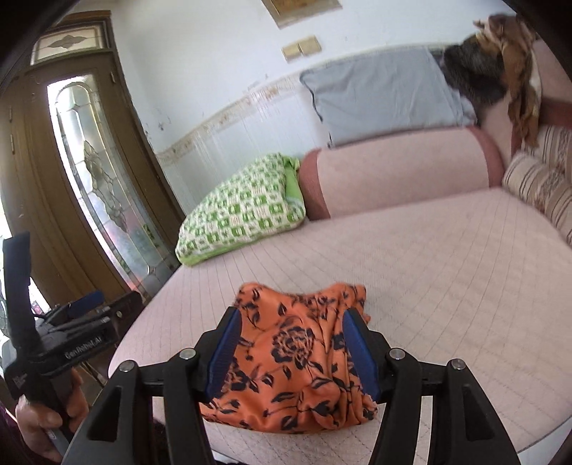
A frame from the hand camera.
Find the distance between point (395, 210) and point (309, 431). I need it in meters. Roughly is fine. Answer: ~0.63m.
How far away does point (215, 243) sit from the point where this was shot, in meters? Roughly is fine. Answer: ~0.73m.
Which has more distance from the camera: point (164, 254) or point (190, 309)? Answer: Point (164, 254).
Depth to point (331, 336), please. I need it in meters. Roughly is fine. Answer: ~0.26m.
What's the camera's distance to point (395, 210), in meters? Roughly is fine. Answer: ~0.62m.
